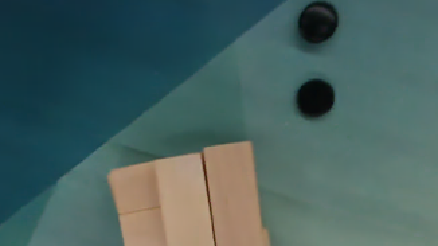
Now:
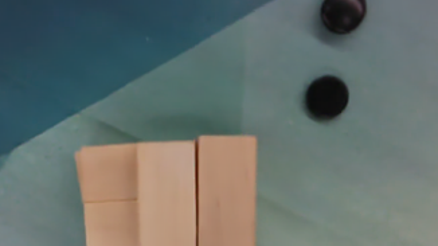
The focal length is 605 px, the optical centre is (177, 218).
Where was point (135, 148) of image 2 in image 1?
[153, 165]
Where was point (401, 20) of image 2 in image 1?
[372, 22]
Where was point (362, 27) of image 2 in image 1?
[337, 34]
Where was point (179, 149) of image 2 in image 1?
[188, 161]
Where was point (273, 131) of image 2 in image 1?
[273, 133]
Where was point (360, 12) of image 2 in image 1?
[333, 21]
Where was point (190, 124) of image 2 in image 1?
[200, 137]
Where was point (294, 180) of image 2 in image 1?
[298, 173]
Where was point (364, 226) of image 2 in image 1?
[366, 204]
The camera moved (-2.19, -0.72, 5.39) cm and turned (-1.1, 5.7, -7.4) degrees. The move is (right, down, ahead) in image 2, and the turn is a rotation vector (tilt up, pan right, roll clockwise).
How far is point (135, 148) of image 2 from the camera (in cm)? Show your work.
Same point in image 1: (153, 165)
Lens distortion: small
With the camera's turn undone = (153, 165) rotated by (1.1, -5.7, 7.4) degrees = (100, 146)
Shift in x = 100 - 135 = -35 px
Pixels from centre = 100 - 177 = -77 px
Depth = (focal length * move right - pixels from centre * move ahead) / shift = (605 * (-2.19) - (-77) * 5.39) / (-35) = (-1324.95 - (-415.03)) / (-35) = -909.92 / (-35) = 26.0 cm
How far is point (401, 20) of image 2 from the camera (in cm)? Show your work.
Same point in image 1: (372, 22)
Lens distortion: small
With the camera's turn undone = (372, 22) rotated by (1.1, -5.7, 7.4) degrees = (332, 37)
Shift in x = 332 - 401 = -69 px
Pixels from centre = 332 - 177 = 155 px
Depth = (focal length * move right - pixels from centre * move ahead) / shift = (605 * (-2.19) - 155 * 5.39) / (-69) = (-1324.95 - 835.45) / (-69) = -2160.4 / (-69) = 31.3 cm
